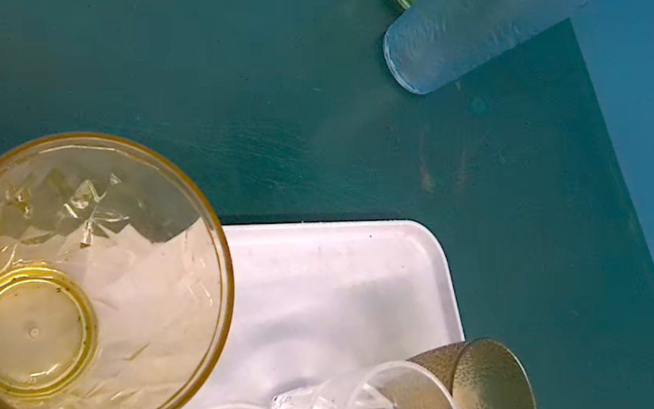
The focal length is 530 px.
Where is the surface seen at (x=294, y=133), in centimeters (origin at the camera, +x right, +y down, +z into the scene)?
(-2.6, -4.6, 38.4)

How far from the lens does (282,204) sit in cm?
36.1

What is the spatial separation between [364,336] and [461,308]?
107 millimetres

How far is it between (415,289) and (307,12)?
0.718ft

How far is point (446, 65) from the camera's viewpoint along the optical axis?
0.443 m

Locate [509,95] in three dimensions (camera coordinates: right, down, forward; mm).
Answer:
(181, -102, 569)

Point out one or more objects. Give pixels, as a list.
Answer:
- tall yellow glass (82,289)

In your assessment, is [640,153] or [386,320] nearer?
[386,320]

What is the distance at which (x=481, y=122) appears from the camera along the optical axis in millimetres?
528

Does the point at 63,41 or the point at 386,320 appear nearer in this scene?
the point at 63,41

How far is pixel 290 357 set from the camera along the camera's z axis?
0.330 m

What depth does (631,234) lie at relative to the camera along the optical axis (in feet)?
2.094

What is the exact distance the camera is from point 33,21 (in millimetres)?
289

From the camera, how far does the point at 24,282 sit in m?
0.245

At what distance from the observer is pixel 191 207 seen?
0.167m

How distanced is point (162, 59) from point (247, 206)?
0.104 metres

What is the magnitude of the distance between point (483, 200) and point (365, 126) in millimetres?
138
